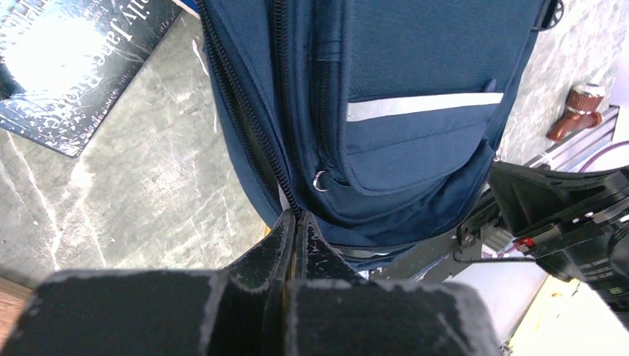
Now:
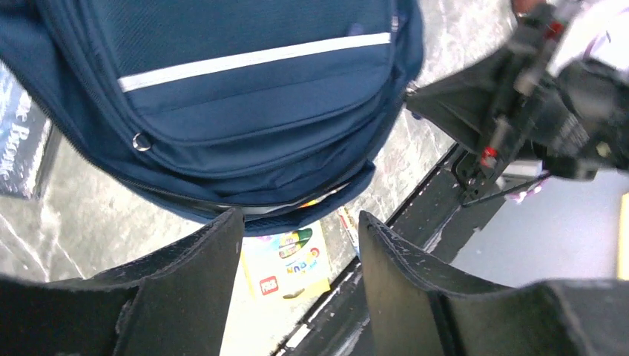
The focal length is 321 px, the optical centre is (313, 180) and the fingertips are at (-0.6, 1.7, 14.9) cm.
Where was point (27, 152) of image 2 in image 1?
[90, 106]
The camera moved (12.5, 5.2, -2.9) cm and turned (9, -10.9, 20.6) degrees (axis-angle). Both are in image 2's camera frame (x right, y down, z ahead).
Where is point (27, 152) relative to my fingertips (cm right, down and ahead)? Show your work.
Match in image 1: (90, 106)
Lens distortion: small
Without the rotation = (90, 106) rotated by (-9, 10.9, -20.6) degrees = (169, 225)
Shift in x = 169 - 27 = 142 px
Pixels from centre = 169 - 313 = -144 px
Depth = (focal length · move right - pixels from centre · move ahead) / shift = (321 · 12.5 - (-144) · (-2.9)) / 142 = (4012.5 - 417.6) / 142 = 3594.9 / 142 = 25.3 cm
Right of the camera ≈ -22.9 cm
Down from the camera ≈ -2.2 cm
From the fingertips = (right, down, depth) - fingertips = (-22.9, -2.2, 25.3) - (-0.6, 1.7, 14.9) = (-22.3, -3.9, 10.4) cm
If I closed now, would that point be between the fingertips? no
